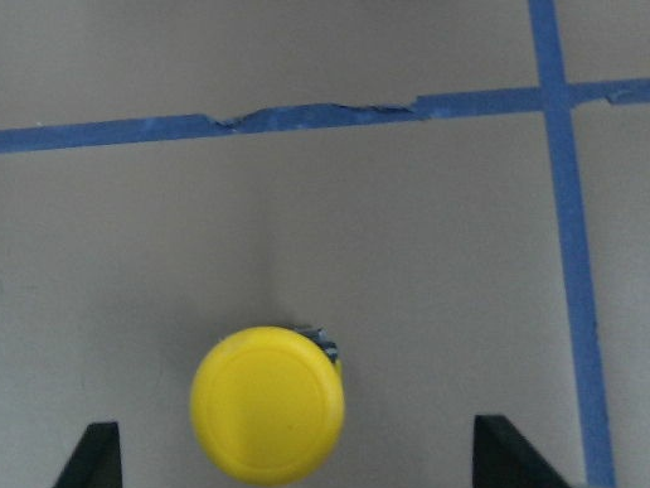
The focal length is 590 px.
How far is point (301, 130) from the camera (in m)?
0.230
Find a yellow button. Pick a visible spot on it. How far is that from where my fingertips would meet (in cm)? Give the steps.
Where the fingertips would meet: at (292, 433), depth ≈ 16.0 cm
Yellow button: at (267, 401), depth ≈ 17.1 cm
Forward = object depth - fingertip depth = 17.1 - 16.0 = 1.1 cm
Right of the fingertips ≈ -0.6 cm
Down from the fingertips ≈ -0.5 cm
Distance = √(forward² + right² + down²) = √(1.1² + (-0.6)² + (-0.5)²) = 1.3 cm
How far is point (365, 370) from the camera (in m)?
0.218
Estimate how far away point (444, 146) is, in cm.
22.5
